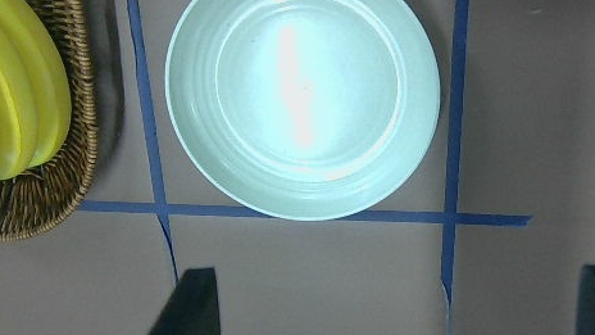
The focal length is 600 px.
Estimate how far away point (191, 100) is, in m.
0.442
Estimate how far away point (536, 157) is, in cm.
45.1
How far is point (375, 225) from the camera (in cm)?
48.4
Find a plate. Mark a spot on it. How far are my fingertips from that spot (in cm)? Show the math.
Where the fingertips would meet: at (396, 280), depth ≈ 15.9 cm
Plate: at (301, 81), depth ≈ 43.9 cm
Forward = object depth − fingertip depth = 43.9 − 15.9 = 28.0 cm
Right of the fingertips ≈ -4.9 cm
Down from the fingertips ≈ -7.7 cm
Straight-line distance = √(forward² + right² + down²) = √(28.0² + (-4.9)² + (-7.7)²) = 29.4 cm
